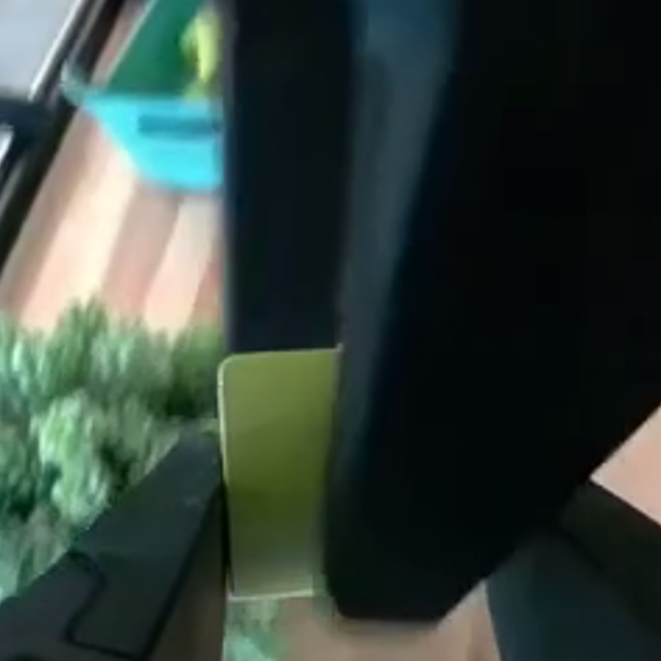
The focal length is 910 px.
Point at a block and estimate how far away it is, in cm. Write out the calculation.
Pixel: (274, 472)
Endpoints: (278, 352), (278, 598)
Apparent size = 598 - 352 = 246 px
Actual size ~ 2.7 cm
Distance from the camera = focal length * actual size / apparent size = 910 * 2.7 / 246 = 10.0 cm
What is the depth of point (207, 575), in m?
0.09
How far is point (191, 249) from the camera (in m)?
0.48
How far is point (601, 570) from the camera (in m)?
0.07
